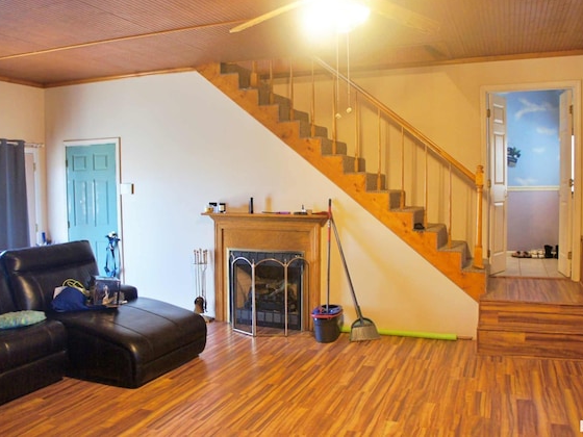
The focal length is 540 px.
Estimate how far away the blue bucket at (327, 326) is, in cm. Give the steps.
Endpoints: (325, 304), (325, 343)
Real span ≈ 34.9 cm
Apparent span = 343 - 304 = 39 px
Distance = focal length · real span / apparent span = 540 · 34.9 / 39 = 483.2 cm
